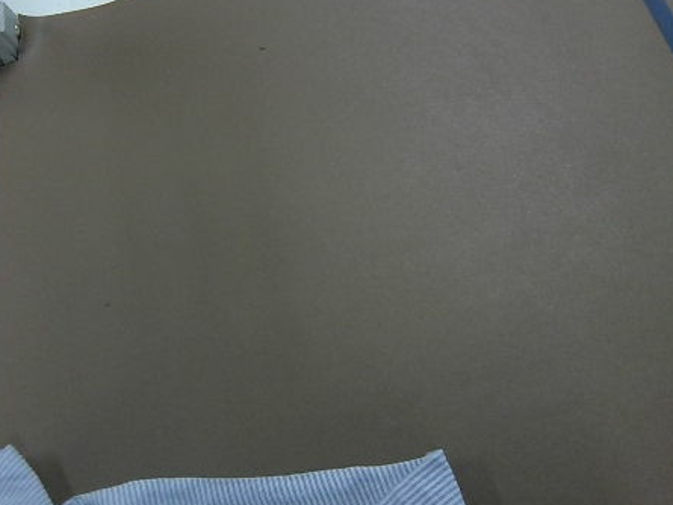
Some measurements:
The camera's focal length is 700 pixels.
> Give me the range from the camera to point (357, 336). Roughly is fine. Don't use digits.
thirteen inches
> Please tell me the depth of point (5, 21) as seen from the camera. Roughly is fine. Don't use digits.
seventeen inches
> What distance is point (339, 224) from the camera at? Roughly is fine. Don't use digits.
fourteen inches
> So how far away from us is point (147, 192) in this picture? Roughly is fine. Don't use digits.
sixteen inches
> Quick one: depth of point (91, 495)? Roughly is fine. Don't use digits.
thirteen inches
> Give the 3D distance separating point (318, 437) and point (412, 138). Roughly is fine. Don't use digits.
six inches
